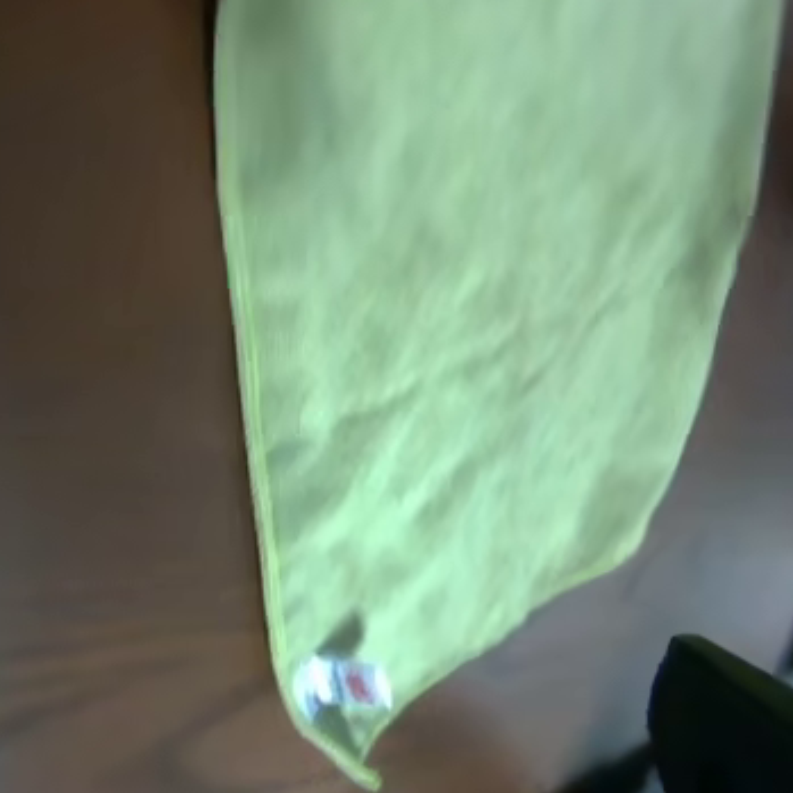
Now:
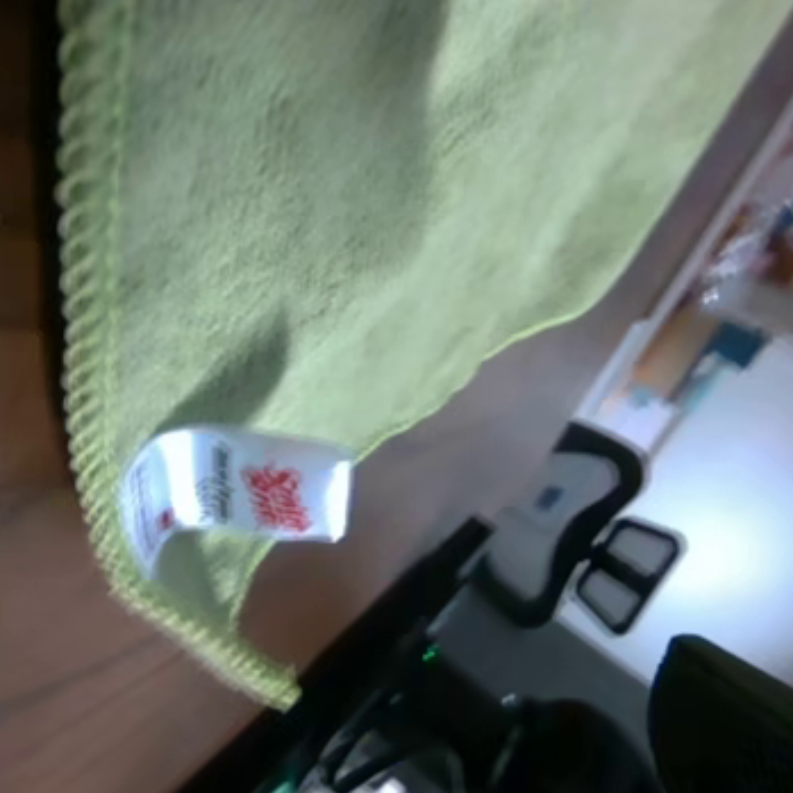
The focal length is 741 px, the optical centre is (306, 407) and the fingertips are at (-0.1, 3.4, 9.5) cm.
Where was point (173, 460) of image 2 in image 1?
[315, 672]
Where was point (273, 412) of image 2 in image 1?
[365, 651]
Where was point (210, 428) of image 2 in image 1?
[329, 660]
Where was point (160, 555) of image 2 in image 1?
[312, 716]
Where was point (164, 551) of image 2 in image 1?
[314, 715]
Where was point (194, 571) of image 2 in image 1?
[339, 726]
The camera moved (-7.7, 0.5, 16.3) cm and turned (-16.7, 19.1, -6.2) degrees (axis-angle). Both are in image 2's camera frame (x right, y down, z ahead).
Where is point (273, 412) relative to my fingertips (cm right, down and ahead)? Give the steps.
Match in image 1: (365, 651)
Lens distortion: small
Corrected for the turn = (365, 651) rotated by (16.7, -19.1, 6.2) degrees = (101, 421)
Disparity in x = 101 - 273 = -172 px
Pixels from centre = 101 - 306 = -205 px
Depth = (focal length · move right - pixels from centre · move ahead) / disparity = (741 · (-7.7) - (-205) · 16.3) / (-172) = (-5705.7 - (-3341.5)) / (-172) = -2364.2 / (-172) = 13.7 cm
Right of the camera = (x - centre x) · depth / focal length = (273 - 306) · 13.7 / 741 = -0.6 cm
Down from the camera = (y - centre y) · depth / focal length = (412 - 407) · 13.7 / 741 = 0.1 cm
Offset = (right, down, depth) - fingertips = (-0.6, 0.1, 13.7) - (-0.1, 3.4, 9.5) = (-0.5, -3.3, 4.2) cm
Between the fingers? no
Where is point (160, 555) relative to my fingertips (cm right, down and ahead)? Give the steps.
Match in image 1: (312, 716)
Lens distortion: small
Corrected for the turn = (312, 716) rotated by (16.7, -19.1, 6.2) degrees = (42, 479)
Disparity in x = 42 - 160 = -118 px
Pixels from centre = 42 - 306 = -264 px
Depth = (focal length · move right - pixels from centre · move ahead) / disparity = (741 · (-7.7) - (-264) · 16.3) / (-118) = (-5705.7 - (-4303.2)) / (-118) = -1402.5 / (-118) = 11.9 cm
Right of the camera = (x - centre x) · depth / focal length = (160 - 306) · 11.9 / 741 = -2.3 cm
Down from the camera = (y - centre y) · depth / focal length = (555 - 407) · 11.9 / 741 = 2.4 cm
Offset = (right, down, depth) - fingertips = (-2.3, 2.4, 11.9) - (-0.1, 3.4, 9.5) = (-2.2, -1.0, 2.4) cm
Between the fingers? no
